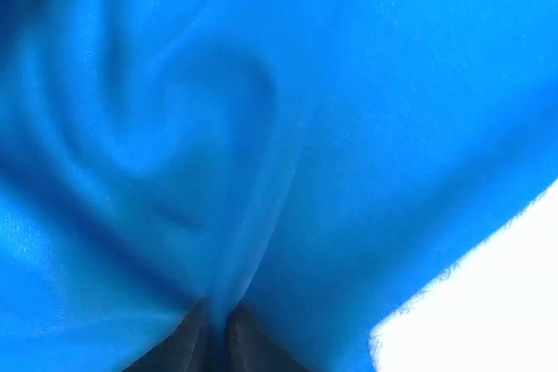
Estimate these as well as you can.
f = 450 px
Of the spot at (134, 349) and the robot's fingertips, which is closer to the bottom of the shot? the spot at (134, 349)
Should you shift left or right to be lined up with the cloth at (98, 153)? left
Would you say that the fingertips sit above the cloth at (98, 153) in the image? no
